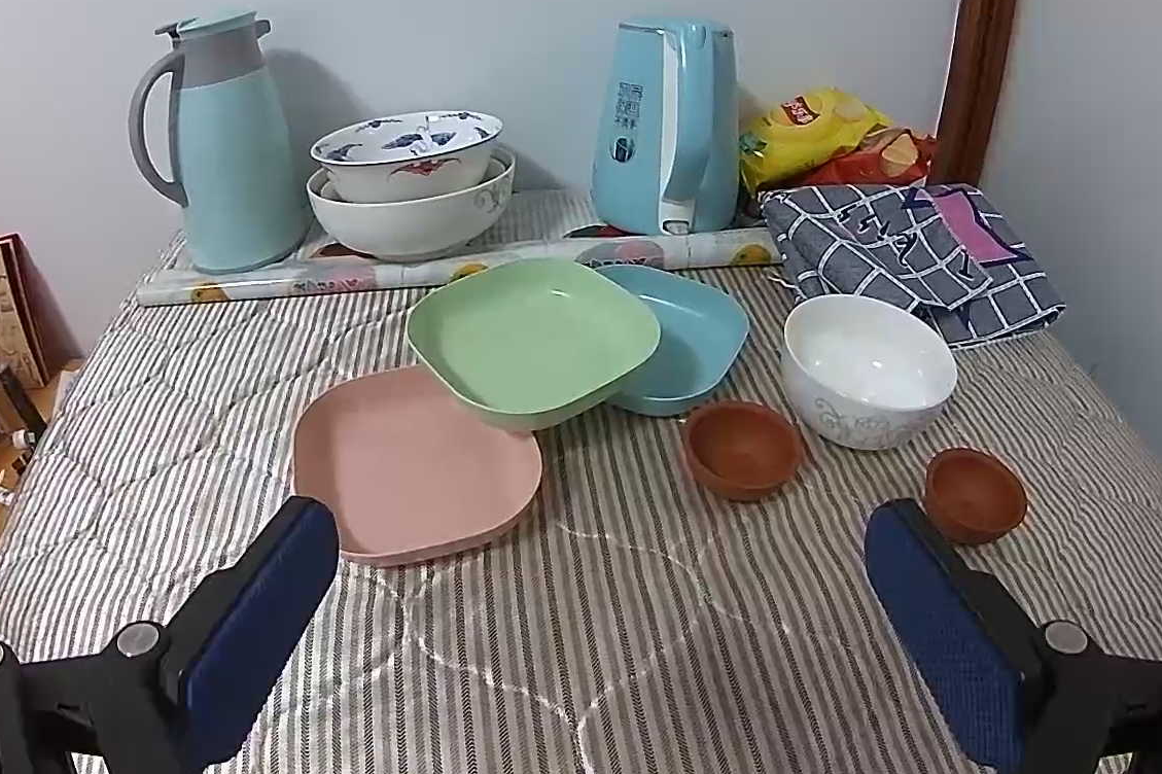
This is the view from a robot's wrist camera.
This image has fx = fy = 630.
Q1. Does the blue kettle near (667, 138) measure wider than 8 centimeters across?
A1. Yep.

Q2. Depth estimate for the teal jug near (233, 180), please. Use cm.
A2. 49.8 centimeters.

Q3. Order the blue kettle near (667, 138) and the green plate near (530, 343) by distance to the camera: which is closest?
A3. The green plate.

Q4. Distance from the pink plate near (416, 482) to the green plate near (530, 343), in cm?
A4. 12.1 centimeters.

